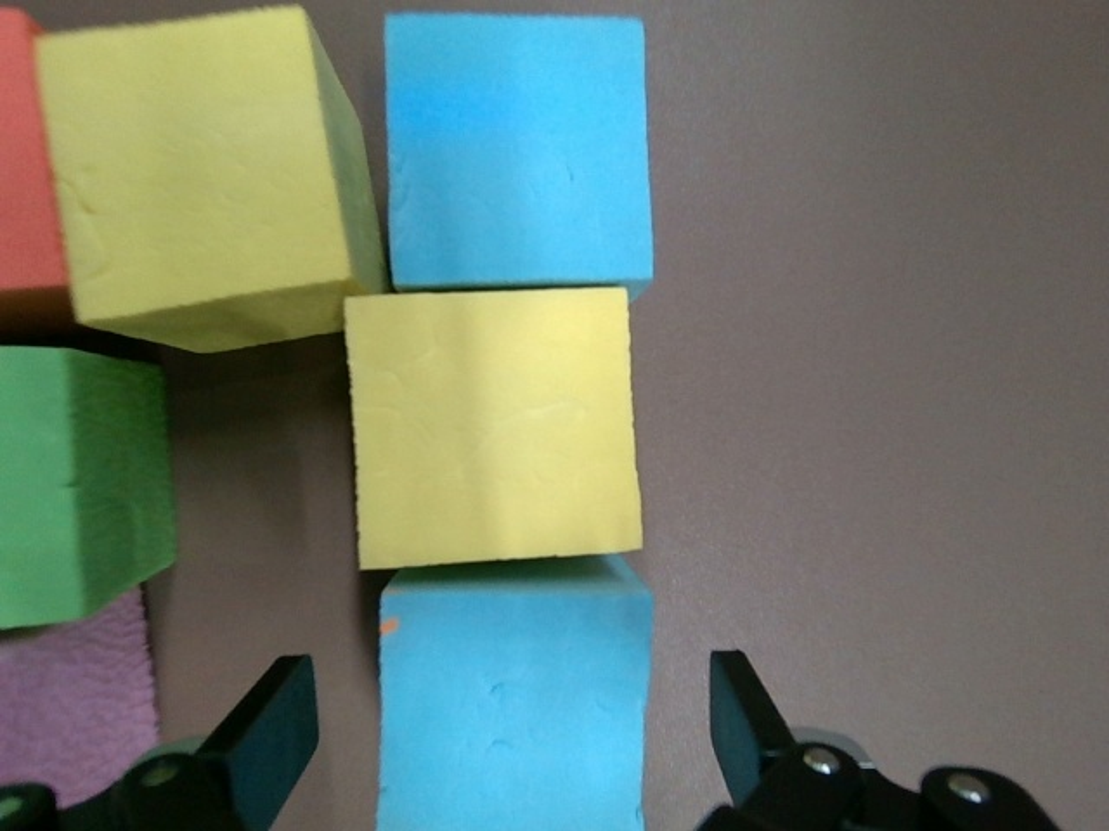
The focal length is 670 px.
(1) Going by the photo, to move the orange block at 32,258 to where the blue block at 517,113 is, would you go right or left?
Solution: Right.
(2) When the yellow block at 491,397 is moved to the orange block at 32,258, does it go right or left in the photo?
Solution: Left.
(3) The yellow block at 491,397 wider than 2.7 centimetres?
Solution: Yes.
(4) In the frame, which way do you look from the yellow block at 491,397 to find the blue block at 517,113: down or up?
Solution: Up.
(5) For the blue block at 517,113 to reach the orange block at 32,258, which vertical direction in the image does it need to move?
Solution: Down.
